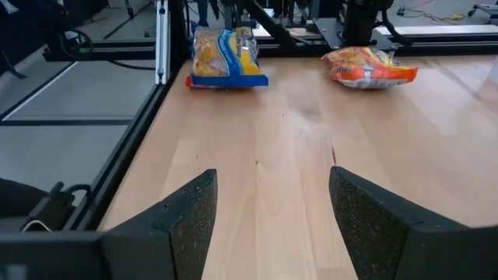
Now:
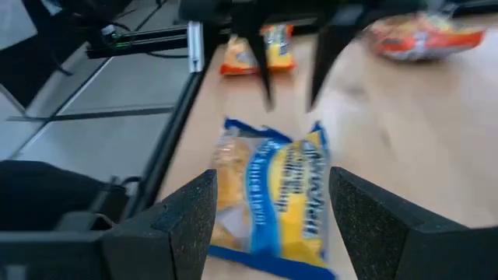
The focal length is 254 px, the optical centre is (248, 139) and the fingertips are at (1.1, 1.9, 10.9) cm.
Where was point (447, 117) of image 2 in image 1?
[387, 141]
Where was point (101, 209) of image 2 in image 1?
[41, 216]
